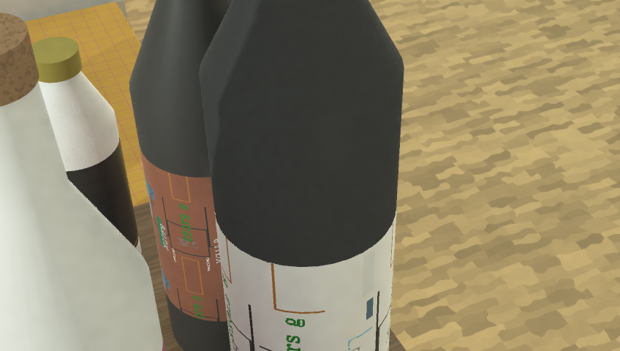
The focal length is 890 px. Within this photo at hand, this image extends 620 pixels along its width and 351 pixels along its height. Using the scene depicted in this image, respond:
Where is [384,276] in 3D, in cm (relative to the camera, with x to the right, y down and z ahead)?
(3.6, 4.9, 43.4)

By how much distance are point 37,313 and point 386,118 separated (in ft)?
0.51

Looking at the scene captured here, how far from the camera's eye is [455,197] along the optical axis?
159.1 centimetres

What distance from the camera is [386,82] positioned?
14.32 inches

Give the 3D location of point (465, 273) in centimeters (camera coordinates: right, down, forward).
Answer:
(25.2, 15.8, 144.7)

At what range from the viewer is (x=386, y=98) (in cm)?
36.3

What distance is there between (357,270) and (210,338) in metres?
0.16

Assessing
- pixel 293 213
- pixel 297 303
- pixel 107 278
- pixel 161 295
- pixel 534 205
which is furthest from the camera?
pixel 534 205

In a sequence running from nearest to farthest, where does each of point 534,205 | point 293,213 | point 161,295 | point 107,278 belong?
point 107,278 → point 293,213 → point 161,295 → point 534,205

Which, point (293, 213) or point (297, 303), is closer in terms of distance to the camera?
point (293, 213)

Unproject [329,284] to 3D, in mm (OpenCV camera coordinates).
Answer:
(9, 50, 409)

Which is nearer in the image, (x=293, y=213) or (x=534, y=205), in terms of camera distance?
(x=293, y=213)

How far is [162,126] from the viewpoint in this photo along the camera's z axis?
0.44 m

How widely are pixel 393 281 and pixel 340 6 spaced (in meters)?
1.12

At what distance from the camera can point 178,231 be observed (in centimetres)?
48.7

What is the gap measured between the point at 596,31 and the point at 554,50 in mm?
138

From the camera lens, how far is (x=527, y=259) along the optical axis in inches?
57.78

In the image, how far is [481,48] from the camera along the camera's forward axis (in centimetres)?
197.7

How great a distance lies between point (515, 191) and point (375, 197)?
4.122 ft

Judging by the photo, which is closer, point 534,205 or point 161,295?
point 161,295

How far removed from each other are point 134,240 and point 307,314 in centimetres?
22.5

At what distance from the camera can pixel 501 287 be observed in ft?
4.67

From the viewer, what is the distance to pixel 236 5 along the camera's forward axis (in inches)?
14.08
